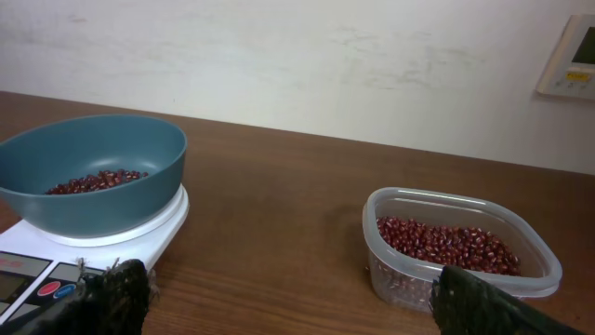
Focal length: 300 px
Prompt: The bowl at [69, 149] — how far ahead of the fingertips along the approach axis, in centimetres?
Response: 24.8 centimetres

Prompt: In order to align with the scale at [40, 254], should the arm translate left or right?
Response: left

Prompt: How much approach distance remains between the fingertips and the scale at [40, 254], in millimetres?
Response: 145 millimetres

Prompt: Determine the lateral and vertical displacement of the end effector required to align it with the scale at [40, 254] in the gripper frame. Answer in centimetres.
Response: 23.7 centimetres left, 11.8 centimetres down

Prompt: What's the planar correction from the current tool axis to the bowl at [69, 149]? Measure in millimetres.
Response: 262 millimetres left, 53 millimetres down

